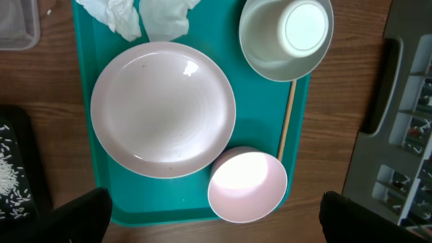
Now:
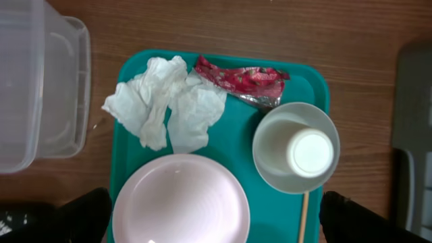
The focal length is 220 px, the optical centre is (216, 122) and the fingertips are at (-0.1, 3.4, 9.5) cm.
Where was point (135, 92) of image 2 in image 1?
out of view
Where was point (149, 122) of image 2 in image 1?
[116, 3]
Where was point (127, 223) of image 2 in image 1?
[106, 118]
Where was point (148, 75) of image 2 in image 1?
out of view
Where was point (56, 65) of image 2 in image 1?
out of view
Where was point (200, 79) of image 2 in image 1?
out of view
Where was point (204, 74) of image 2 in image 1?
out of view
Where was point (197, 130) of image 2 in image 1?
[175, 14]
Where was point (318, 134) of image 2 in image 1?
[313, 4]
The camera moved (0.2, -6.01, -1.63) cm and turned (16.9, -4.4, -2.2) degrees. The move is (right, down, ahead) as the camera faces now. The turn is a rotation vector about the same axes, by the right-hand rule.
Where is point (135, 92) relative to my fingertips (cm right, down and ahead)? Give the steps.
In image 1: out of view, so can't triangulate
Estimated depth ≈ 28.7 cm
Right of the camera ≈ -10.7 cm
Down from the camera ≈ -3.8 cm
Offset = (right, down, depth) - fingertips = (-10.7, -3.8, 28.7) - (-0.1, 3.4, 9.5) = (-10.6, -7.2, 19.2) cm
Would the fingertips close on that exact spot? no
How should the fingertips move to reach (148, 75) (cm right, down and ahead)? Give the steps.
In image 1: out of view, so can't triangulate
Estimated depth ≈ 28.2 cm
Right of the camera ≈ -8.8 cm
Down from the camera ≈ -5.9 cm
Offset = (right, down, depth) - fingertips = (-8.8, -5.9, 28.2) - (-0.1, 3.4, 9.5) = (-8.7, -9.3, 18.7) cm
Would the fingertips close on that exact spot? no
